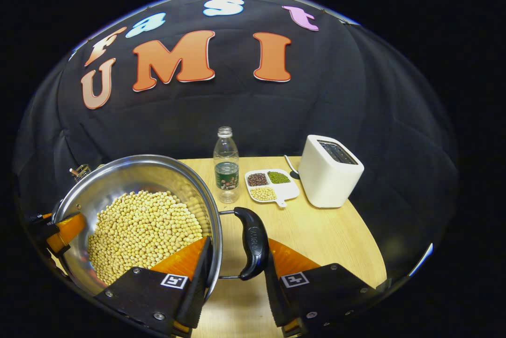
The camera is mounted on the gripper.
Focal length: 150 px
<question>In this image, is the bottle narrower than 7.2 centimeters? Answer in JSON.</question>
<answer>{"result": true}</answer>
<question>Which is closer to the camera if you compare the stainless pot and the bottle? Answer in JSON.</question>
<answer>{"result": "stainless pot"}</answer>
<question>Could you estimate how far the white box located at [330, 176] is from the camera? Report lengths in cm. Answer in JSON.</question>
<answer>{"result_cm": 30.6}</answer>
